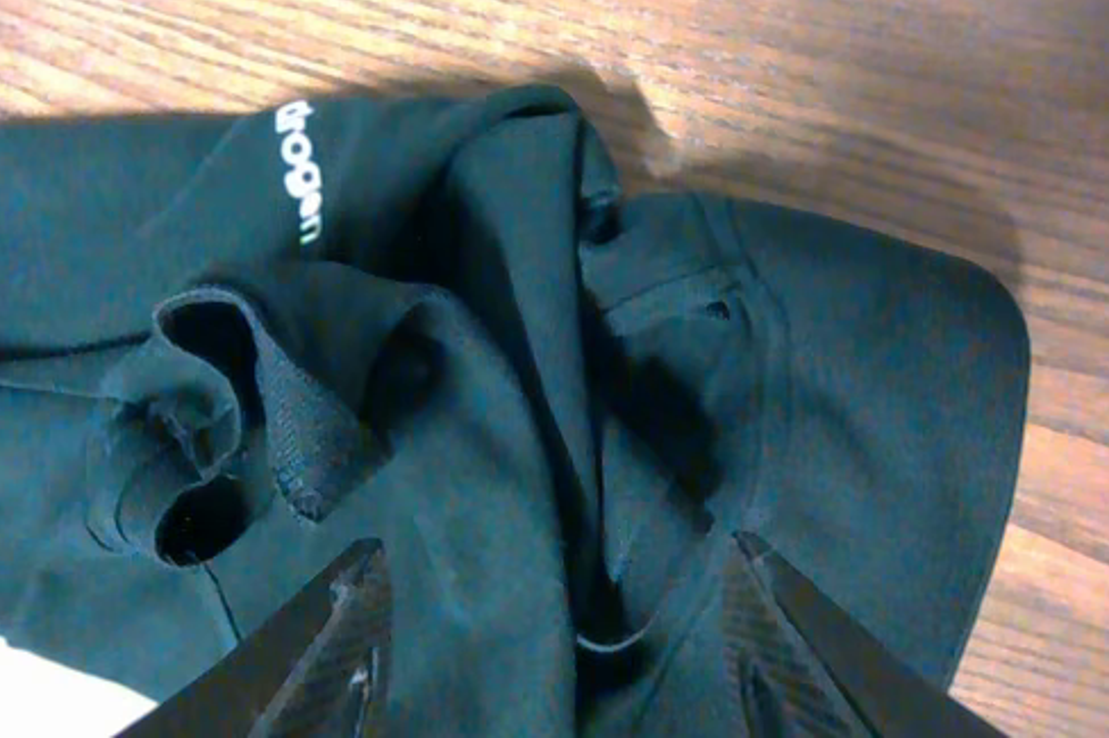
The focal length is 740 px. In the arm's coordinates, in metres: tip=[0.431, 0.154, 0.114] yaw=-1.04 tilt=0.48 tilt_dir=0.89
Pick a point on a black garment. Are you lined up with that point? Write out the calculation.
Black garment: pixel (480, 364)
Where the gripper would land: (619, 474)
Offset right in the image ≈ -0.029 m
Offset up in the image ≈ 0.028 m
Image right, in the arm's axes = (cos(yaw), sin(yaw)) = (cos(-1.04), sin(-1.04)) = (0.506, -0.862)
Image up, in the arm's axes = (-sin(yaw), cos(yaw)) = (0.862, 0.506)
Move = offset right · image right + offset up · image up = -0.029 · (0.506, -0.862) + 0.028 · (0.862, 0.506) = (0.009, 0.039) m
Goal = tip + move = (0.431, 0.154) + (0.009, 0.039) = (0.440, 0.193) m
Distance to move = √(0.009² + 0.039²) = 0.040 m
Lined up (within 0.02 m)? 0.040 ≥ 0.02, so no
